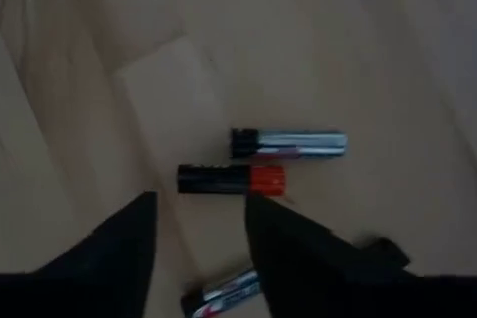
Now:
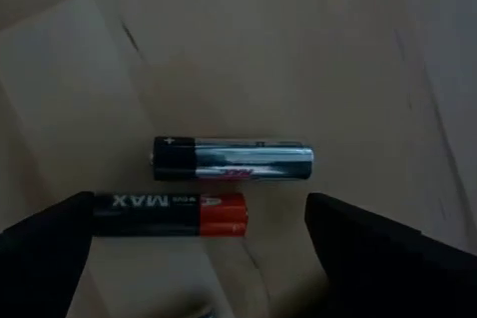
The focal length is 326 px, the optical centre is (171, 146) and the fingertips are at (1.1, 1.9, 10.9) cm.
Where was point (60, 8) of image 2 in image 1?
[167, 49]
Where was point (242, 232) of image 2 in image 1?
[282, 192]
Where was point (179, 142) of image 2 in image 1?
[248, 132]
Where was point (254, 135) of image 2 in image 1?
[304, 125]
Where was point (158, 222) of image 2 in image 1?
[226, 184]
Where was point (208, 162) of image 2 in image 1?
[268, 145]
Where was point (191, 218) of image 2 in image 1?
[246, 182]
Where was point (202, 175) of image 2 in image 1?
[262, 153]
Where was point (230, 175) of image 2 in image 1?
[282, 153]
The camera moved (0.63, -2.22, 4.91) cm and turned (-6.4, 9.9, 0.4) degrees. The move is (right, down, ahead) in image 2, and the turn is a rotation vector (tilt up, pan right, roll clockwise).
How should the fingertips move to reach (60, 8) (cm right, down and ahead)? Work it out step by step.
Match in image 1: (167, 49)
Lens distortion: small
Corrected for the turn = (167, 49) rotated by (6.4, -9.9, -0.4) degrees = (108, 6)
Shift in x = 108 - 60 = 48 px
Pixels from centre = 108 - 171 = -63 px
Depth = (focal length × move right - pixels from centre × move ahead) / shift = (326 × 0.63 - (-63) × 4.91) / 48 = (205.38 - (-309.33)) / 48 = 514.71 / 48 = 10.7 cm
Right of the camera = (x - centre x) × depth / focal length = (60 - 171) × 10.7 / 326 = -3.6 cm
Down from the camera = (y - centre y) × depth / focal length = (8 - 146) × 10.7 / 326 = -4.5 cm
Offset = (right, down, depth) - fingertips = (-3.6, -4.5, 10.7) - (1.1, 1.9, 10.9) = (-4.7, -6.4, -0.2) cm
Would closing now pinch that exact spot? no
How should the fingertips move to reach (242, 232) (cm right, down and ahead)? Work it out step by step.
Match in image 1: (282, 192)
Lens distortion: small
Corrected for the turn = (282, 192) rotated by (6.4, -9.9, -0.4) degrees = (221, 154)
Shift in y = 154 - 232 = -78 px
Pixels from centre = 154 - 146 = 8 px
Depth = (focal length × move down - pixels from centre × move ahead) / shift = (326 × (-2.22) - 8 × 4.91) / (-78) = (-723.72 - 39.28) / (-78) = -763 / (-78) = 9.8 cm
Right of the camera = (x - centre x) × depth / focal length = (242 - 171) × 9.8 / 326 = 2.1 cm
Down from the camera = (y - centre y) × depth / focal length = (232 - 146) × 9.8 / 326 = 2.6 cm
Offset = (right, down, depth) - fingertips = (2.1, 2.6, 9.8) - (1.1, 1.9, 10.9) = (1.0, 0.7, -1.1) cm
Would closing now pinch that exact spot? yes
